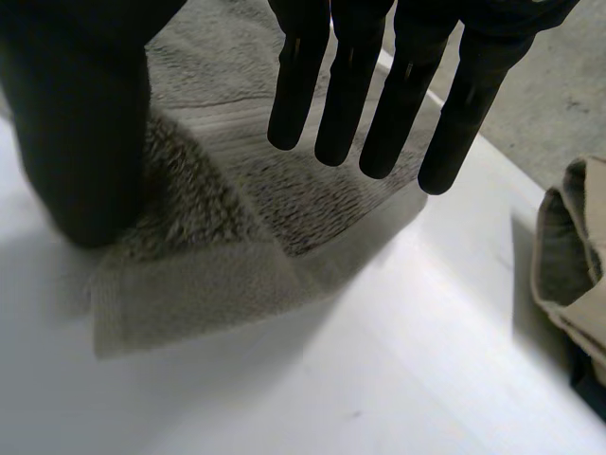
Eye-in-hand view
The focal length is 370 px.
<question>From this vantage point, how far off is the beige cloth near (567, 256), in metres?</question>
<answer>0.243 metres</answer>
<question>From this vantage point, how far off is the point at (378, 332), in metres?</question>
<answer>0.144 metres</answer>
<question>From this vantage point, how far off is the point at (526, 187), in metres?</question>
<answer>0.494 metres</answer>
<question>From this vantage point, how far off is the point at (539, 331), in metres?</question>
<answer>0.216 metres</answer>
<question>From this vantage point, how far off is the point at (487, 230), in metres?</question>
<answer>0.281 metres</answer>
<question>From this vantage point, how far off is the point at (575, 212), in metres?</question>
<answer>0.244 metres</answer>
